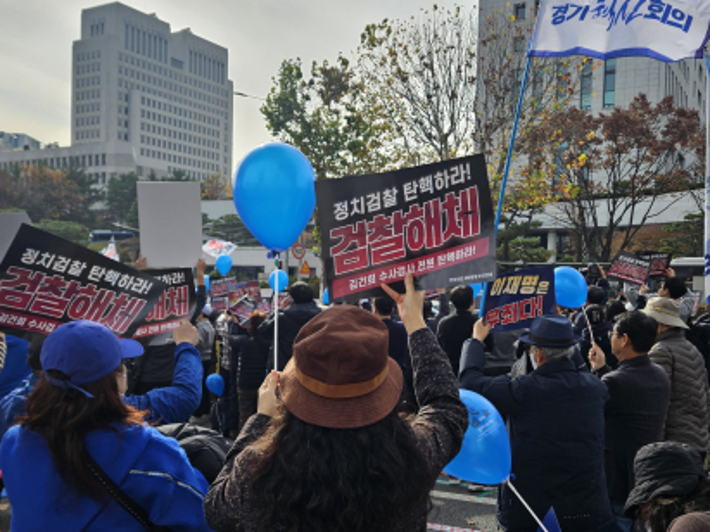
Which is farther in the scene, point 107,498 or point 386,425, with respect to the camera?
point 107,498

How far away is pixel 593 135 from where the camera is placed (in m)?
24.7

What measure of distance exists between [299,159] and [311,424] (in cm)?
219

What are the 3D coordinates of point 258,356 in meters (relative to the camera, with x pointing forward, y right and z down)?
(7.41, -1.13, 1.06)

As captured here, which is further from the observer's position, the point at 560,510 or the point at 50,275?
the point at 50,275

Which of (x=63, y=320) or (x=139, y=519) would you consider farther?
(x=63, y=320)

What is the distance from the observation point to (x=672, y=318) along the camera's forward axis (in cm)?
474

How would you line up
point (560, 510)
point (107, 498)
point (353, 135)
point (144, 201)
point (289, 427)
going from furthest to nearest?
point (353, 135), point (144, 201), point (560, 510), point (107, 498), point (289, 427)

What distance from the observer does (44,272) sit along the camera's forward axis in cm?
386

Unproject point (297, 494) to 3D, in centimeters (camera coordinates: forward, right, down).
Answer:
(153, -14, 56)

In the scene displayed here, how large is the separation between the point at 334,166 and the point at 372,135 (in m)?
4.61

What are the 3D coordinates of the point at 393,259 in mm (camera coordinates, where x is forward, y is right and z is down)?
(3193, 193, -29)

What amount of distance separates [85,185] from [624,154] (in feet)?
199

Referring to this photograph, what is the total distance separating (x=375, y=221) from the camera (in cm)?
324

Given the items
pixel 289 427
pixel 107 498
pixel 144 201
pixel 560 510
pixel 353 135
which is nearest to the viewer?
pixel 289 427

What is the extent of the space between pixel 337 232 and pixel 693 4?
5012mm

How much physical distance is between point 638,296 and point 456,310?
19.7 ft

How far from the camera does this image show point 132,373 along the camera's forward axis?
20.1 feet

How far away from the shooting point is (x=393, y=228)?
324 cm

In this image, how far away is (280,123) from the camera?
2636 cm

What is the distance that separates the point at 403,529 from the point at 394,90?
1790 centimetres

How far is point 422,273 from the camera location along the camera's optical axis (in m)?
3.21

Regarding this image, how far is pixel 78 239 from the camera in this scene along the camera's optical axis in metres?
53.8
